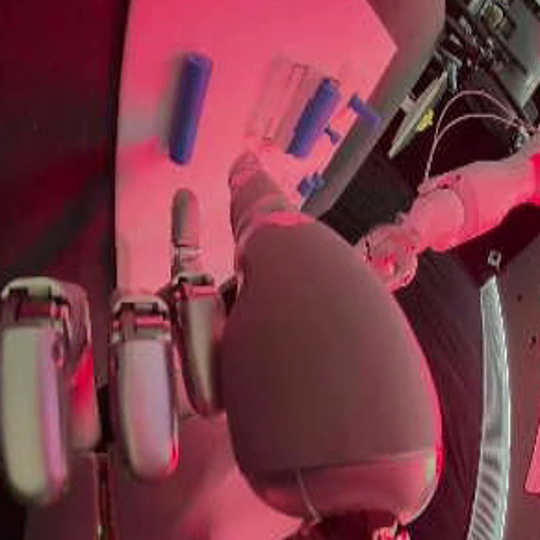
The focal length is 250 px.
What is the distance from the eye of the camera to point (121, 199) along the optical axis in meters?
0.130

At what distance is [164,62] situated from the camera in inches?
3.75

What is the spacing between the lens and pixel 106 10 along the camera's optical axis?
0.061 meters

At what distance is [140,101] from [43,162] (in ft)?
0.171

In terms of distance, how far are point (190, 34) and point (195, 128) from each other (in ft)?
0.132

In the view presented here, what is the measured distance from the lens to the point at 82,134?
0.284ft

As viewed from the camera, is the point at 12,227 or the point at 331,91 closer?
the point at 12,227

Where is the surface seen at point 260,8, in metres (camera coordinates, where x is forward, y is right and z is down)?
(0.112, -0.001, -0.119)

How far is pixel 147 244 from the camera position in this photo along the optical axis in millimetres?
183

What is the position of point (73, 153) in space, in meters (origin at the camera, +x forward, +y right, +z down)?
(0.088, -0.091, -0.045)

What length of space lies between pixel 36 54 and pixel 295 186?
340mm

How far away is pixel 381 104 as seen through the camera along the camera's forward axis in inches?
17.73

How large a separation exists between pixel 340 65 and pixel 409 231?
28.4cm

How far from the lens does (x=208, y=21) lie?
9.7 centimetres

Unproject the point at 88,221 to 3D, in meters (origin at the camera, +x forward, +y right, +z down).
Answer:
(0.121, -0.107, -0.023)

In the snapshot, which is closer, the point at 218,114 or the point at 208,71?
the point at 208,71

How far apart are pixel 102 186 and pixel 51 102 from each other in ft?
0.176

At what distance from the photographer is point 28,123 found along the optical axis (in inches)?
2.43

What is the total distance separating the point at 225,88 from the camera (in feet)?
0.451

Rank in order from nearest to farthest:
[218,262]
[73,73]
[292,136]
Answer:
1. [73,73]
2. [292,136]
3. [218,262]

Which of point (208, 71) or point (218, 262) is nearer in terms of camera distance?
point (208, 71)

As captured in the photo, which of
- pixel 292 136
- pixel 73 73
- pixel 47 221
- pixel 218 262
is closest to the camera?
pixel 73 73

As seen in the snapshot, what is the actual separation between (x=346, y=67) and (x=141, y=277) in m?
0.270
